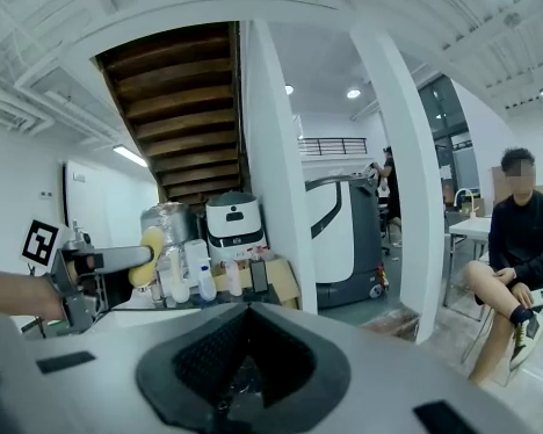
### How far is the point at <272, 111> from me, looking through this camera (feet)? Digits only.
3.5

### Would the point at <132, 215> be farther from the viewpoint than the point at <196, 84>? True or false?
true

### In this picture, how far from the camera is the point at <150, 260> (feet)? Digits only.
0.7

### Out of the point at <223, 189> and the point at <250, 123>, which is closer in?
point at <250, 123>

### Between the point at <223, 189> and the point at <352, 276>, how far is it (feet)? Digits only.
7.1

